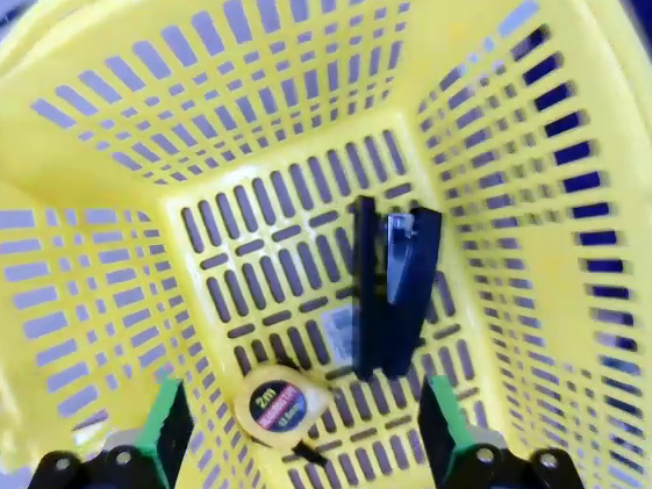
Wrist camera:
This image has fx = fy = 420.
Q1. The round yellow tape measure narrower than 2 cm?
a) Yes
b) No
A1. b) No

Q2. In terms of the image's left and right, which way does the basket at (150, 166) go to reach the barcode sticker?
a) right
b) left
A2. a) right

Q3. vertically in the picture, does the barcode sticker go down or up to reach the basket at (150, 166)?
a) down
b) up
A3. b) up

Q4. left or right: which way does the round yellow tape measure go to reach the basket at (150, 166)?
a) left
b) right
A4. a) left

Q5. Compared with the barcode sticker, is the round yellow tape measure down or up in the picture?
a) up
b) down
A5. b) down

